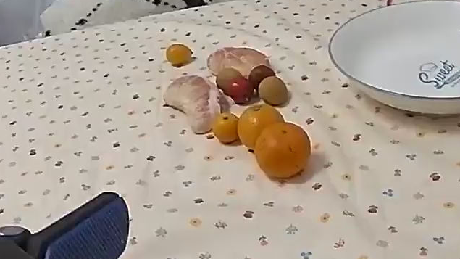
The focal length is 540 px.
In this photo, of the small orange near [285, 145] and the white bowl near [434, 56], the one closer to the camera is the small orange.
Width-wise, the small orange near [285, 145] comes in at 4 cm.
